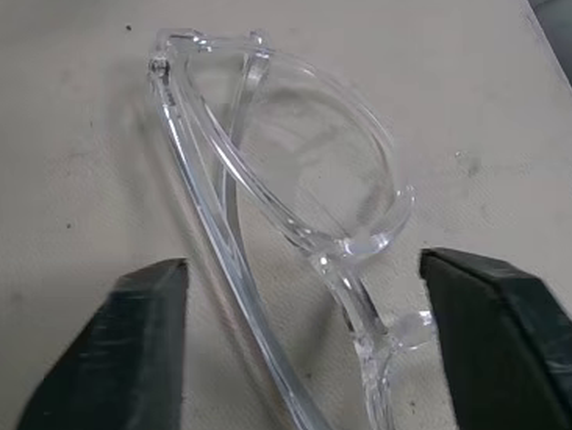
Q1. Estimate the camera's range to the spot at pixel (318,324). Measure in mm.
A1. 120

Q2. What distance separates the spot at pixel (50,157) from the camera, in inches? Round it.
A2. 5

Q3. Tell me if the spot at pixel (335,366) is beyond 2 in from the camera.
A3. Yes.

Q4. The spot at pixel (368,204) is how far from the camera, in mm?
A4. 129

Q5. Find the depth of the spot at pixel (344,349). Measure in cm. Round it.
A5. 12

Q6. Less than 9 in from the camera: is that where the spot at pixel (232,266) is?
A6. Yes.

